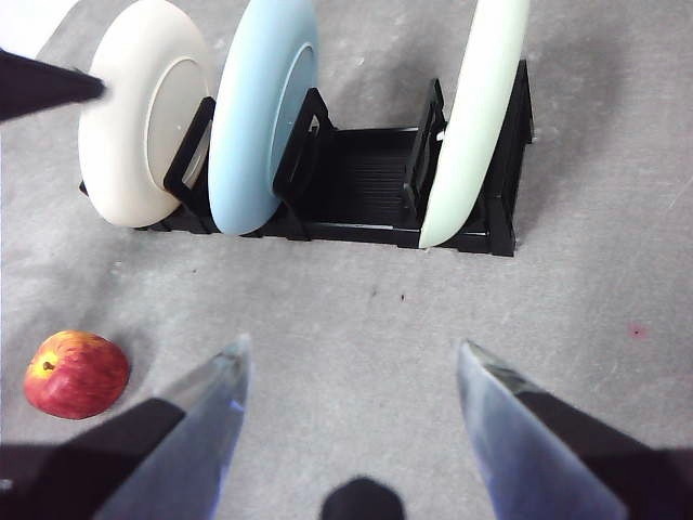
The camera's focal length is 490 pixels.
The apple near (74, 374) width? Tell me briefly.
Edge to edge, the apple near (74, 374) spans 8 cm.
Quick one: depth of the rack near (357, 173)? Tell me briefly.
The rack near (357, 173) has a depth from the camera of 45 cm.
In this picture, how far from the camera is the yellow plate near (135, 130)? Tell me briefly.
The range from the camera to the yellow plate near (135, 130) is 38 cm.
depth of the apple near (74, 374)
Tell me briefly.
From where the picture was taken, the apple near (74, 374) is about 39 cm away.
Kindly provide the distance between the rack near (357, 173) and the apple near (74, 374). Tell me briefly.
Going straight from the rack near (357, 173) to the apple near (74, 374) covers 29 cm.
